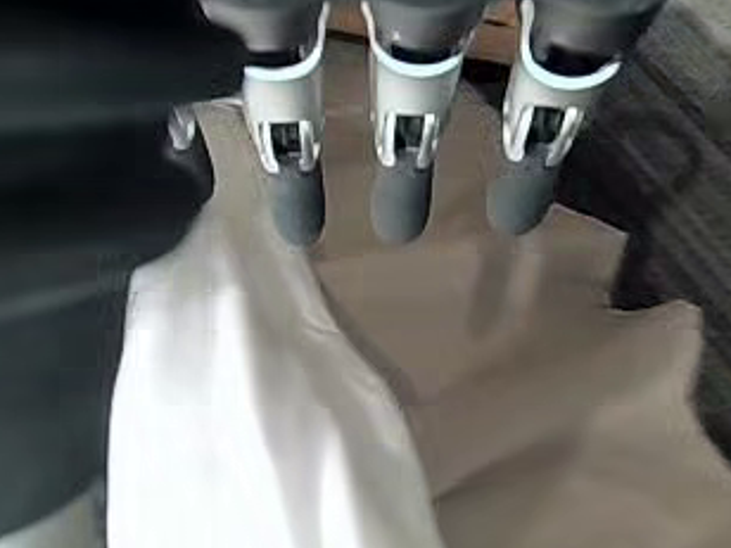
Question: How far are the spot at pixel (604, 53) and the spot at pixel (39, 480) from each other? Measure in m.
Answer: 0.109 m

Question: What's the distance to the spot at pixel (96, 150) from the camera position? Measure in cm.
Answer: 5.9 cm

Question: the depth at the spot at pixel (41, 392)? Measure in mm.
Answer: 63 mm

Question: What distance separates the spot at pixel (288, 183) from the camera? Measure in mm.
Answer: 169 mm

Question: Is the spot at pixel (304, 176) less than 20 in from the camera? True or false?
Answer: True

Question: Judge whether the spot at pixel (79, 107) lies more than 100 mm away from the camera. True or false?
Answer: False

